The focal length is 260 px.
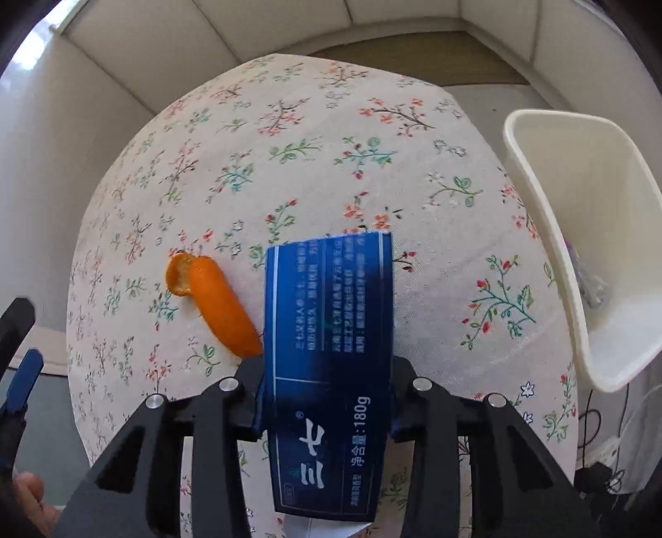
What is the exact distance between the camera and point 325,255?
0.279 feet

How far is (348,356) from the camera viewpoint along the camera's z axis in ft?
0.26

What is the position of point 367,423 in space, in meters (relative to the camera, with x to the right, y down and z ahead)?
(0.014, 0.050, 0.074)

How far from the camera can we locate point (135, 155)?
0.27 meters

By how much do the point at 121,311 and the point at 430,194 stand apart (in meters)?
0.30

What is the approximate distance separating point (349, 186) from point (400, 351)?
4.17 inches

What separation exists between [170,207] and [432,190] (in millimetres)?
231

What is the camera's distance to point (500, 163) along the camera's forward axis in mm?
136

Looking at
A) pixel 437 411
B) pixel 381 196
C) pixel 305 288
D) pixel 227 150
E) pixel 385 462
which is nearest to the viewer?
pixel 437 411

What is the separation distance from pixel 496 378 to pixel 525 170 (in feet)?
0.44

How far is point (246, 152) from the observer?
0.20m

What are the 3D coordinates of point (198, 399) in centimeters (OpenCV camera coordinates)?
(-4.2, 4.1, 6.9)

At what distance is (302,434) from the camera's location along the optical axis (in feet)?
0.25

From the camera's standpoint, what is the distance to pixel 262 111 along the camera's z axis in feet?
0.70

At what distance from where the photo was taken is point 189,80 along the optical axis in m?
0.61

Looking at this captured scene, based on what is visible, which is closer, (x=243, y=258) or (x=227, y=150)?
(x=243, y=258)

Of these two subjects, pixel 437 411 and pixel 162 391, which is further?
pixel 162 391

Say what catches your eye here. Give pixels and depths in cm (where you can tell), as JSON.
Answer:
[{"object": "orange peel", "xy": [223, 306], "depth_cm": 13.8}, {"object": "white plastic bin", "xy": [600, 198]}, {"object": "blue cardboard box", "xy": [331, 352], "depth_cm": 8.0}]
